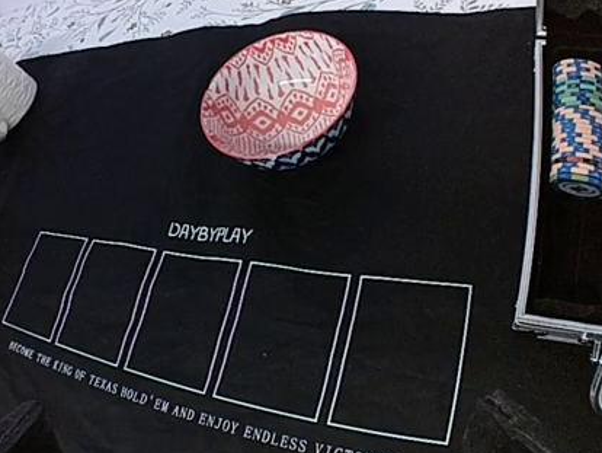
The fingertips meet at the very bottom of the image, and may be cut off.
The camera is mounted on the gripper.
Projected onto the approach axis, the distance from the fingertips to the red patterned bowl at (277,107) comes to 317 millimeters.
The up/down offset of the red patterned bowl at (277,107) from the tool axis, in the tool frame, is 29 millimeters down.
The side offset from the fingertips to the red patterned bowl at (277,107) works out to 17 millimeters right.
